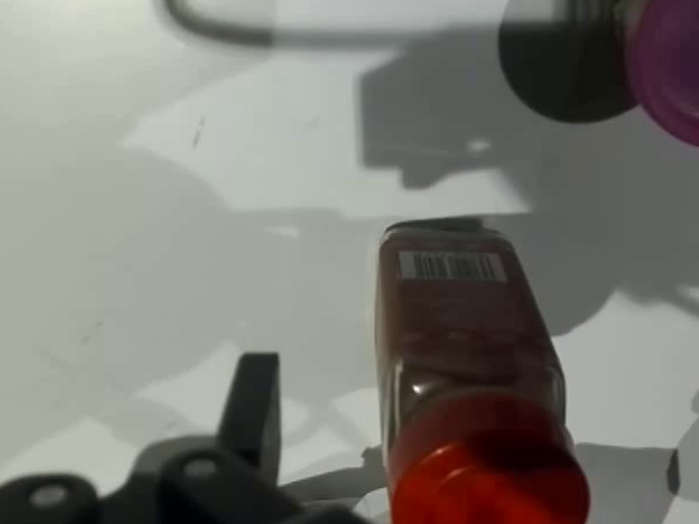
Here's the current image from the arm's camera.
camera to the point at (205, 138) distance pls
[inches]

Maybe 10.2 inches.

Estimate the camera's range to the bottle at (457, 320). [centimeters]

21.9 centimeters or so.

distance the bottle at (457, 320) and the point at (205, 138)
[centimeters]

~9.7 centimeters

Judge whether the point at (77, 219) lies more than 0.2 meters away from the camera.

yep

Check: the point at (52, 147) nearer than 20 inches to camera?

yep

